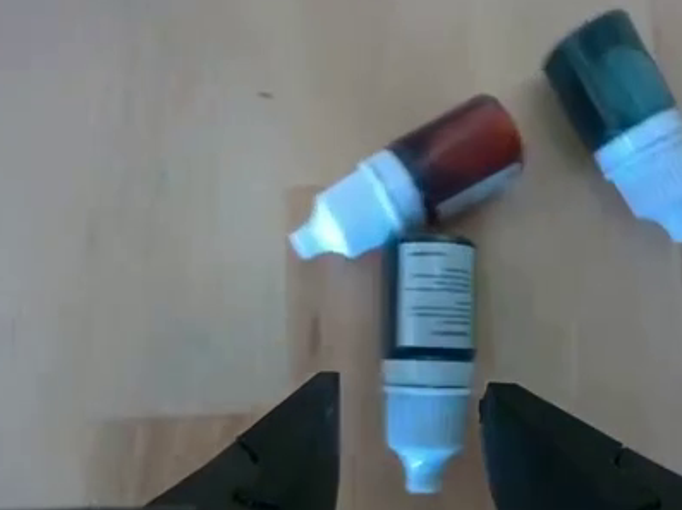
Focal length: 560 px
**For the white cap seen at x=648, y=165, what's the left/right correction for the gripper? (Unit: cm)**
Right 4.5 cm

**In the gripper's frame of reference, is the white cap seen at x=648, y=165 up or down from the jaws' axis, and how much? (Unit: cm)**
Up 4.3 cm

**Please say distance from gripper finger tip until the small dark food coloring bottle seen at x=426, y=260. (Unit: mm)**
About 28 mm

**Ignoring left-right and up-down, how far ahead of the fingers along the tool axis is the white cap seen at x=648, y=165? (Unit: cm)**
About 1.4 cm

